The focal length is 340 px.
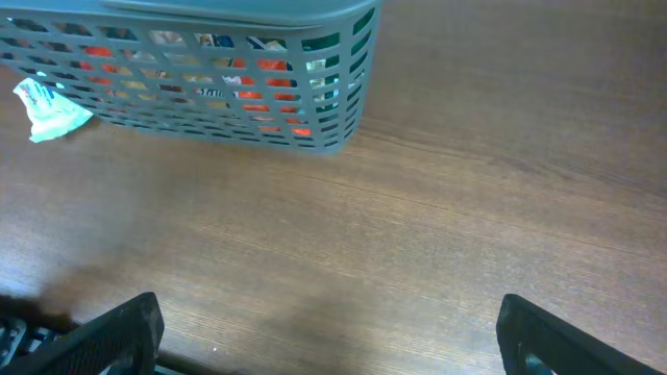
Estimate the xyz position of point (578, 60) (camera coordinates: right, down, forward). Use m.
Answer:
(0.346, -0.175, 0.466)

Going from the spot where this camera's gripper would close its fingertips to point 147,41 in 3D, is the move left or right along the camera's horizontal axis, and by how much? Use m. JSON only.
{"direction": "left", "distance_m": 0.128}

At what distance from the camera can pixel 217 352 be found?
379mm

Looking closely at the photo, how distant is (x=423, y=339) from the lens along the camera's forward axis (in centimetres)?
36.6

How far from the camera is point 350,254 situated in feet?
1.324

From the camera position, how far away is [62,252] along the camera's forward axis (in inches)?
17.11

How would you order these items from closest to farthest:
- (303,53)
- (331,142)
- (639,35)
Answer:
(303,53) → (331,142) → (639,35)

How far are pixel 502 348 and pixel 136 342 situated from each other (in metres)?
0.096

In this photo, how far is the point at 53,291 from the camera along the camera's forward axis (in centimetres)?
41.8

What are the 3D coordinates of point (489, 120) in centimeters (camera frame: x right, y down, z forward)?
(21.1, -8.8, 44.7)

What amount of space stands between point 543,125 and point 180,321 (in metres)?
0.514

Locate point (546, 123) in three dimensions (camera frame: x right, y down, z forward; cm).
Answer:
(28.3, -8.2, 43.9)

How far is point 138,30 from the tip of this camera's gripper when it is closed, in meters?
0.228

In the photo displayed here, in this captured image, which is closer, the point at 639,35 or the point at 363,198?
the point at 363,198

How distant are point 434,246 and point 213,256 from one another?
10.55 inches

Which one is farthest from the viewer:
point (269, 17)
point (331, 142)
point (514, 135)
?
point (514, 135)

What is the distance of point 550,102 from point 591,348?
47.8 cm

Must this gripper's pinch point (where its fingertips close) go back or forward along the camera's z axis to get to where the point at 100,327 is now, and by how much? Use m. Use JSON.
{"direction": "back", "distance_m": 0.023}

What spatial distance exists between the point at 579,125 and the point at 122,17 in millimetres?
506

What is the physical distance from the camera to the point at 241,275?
0.406 meters

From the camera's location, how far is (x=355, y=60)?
255 mm

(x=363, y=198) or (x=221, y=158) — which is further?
(x=221, y=158)

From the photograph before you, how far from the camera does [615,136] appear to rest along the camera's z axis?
425 mm

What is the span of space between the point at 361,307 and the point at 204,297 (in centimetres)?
18.5

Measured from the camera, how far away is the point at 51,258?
1.421ft

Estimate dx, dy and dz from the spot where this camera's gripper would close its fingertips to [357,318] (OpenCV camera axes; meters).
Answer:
(0.031, 0.113, 0.284)

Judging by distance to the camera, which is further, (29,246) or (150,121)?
(29,246)
